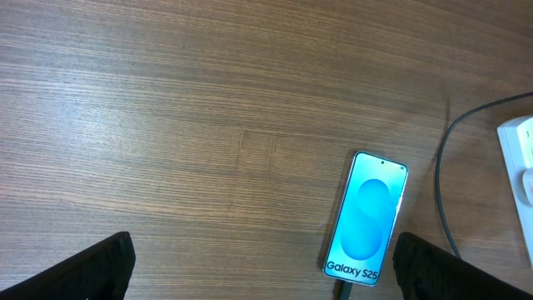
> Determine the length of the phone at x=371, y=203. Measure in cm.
It measures roughly 14.6 cm.
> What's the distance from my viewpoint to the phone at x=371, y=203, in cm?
About 31.0 cm.
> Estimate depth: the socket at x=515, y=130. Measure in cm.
Its depth is about 33.0 cm.
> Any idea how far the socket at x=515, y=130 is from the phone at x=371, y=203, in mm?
About 207 mm.
